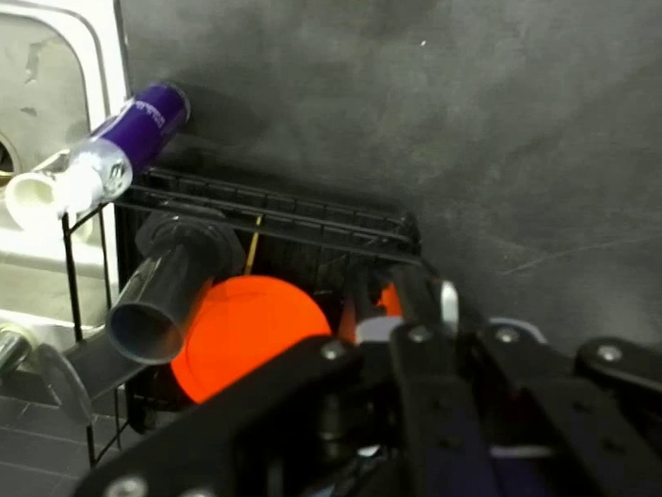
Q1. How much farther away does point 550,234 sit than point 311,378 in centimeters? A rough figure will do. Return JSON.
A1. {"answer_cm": 46}

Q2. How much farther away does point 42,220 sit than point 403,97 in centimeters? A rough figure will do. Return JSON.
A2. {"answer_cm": 17}

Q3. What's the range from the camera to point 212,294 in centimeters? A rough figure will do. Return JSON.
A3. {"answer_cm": 57}

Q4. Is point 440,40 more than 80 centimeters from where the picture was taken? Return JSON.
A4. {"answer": false}

